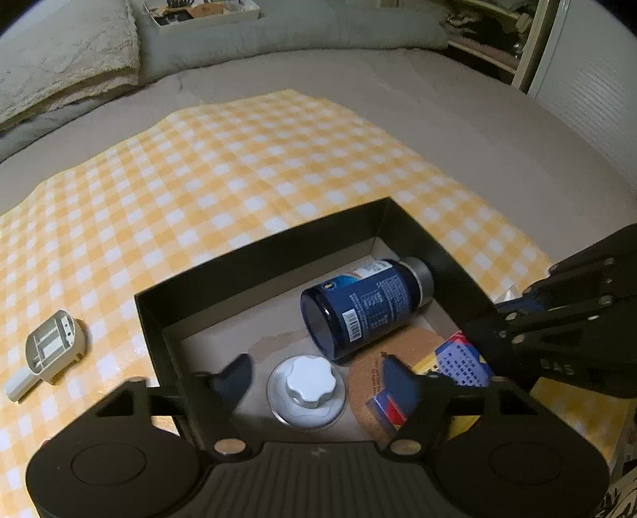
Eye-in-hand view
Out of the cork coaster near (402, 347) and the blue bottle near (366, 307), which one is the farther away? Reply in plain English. The cork coaster is more distant.
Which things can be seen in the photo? There is a black box, a dark blue bottle, a round silver object with a white knob, a colourful packet, a brown round-edged item, a small grey-green device with a handle, a checked cloth, and a black gripper.
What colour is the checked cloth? The cloth is yellow and white.
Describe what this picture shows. A black gripper reaches towards an open black box holding a bottle and a few other small items, on a checked cloth spread over a grey surface.
